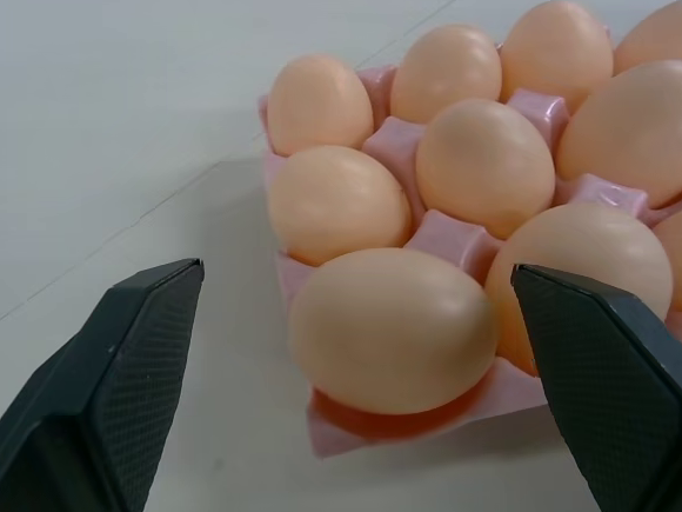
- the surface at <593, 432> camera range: 7 centimeters
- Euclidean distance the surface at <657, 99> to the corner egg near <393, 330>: 10 centimeters
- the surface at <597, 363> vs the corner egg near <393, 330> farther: The corner egg near <393, 330>
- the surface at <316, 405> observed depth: 11 centimeters
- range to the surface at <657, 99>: 13 centimeters
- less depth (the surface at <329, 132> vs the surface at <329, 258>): The surface at <329, 258>
